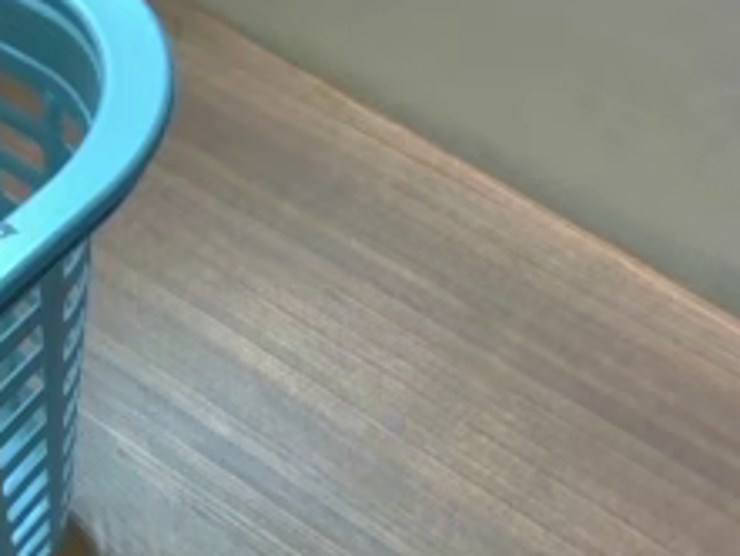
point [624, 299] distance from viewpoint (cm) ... 63.4
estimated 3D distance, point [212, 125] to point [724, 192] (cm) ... 29.1
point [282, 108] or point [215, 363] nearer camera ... point [215, 363]
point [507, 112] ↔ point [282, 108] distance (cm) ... 13.8
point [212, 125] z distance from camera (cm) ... 68.3
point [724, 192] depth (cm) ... 61.1
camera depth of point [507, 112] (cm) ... 66.1
